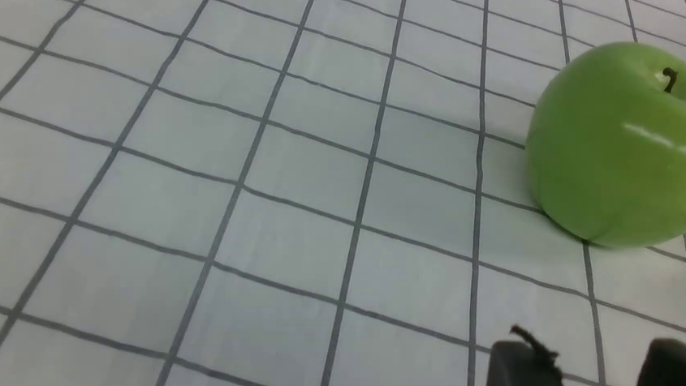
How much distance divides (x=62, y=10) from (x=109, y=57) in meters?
0.036

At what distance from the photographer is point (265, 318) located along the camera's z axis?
24.5 centimetres

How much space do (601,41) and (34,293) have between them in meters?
0.355

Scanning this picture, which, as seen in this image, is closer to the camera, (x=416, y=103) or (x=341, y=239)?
(x=341, y=239)

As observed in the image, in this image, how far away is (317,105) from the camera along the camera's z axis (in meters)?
0.330

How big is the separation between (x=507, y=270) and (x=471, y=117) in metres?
0.092

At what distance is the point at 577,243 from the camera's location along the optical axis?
0.317 meters

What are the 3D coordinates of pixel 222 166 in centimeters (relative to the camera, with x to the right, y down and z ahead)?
(-4.7, -1.0, 28.7)

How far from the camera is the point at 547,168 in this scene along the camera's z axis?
30.1cm

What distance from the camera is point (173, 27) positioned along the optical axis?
1.104 ft

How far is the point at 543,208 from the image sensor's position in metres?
0.314

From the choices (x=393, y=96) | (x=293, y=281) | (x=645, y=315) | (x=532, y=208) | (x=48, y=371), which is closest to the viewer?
(x=48, y=371)

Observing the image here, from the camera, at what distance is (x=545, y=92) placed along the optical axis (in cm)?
30.7

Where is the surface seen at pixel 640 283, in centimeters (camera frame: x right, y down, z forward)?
(12.3, 3.8, 31.1)

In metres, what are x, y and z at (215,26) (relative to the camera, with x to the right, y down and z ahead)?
(-0.060, -0.079, 0.347)

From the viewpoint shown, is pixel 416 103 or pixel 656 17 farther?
pixel 656 17

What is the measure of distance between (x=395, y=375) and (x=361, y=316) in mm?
24

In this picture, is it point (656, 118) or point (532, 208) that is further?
point (532, 208)

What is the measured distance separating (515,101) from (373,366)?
0.608 ft

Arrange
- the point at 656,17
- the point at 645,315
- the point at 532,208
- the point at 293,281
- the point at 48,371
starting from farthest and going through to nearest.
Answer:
1. the point at 656,17
2. the point at 532,208
3. the point at 645,315
4. the point at 293,281
5. the point at 48,371

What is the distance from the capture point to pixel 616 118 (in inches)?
11.01

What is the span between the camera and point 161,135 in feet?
0.945

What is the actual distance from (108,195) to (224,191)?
43 mm
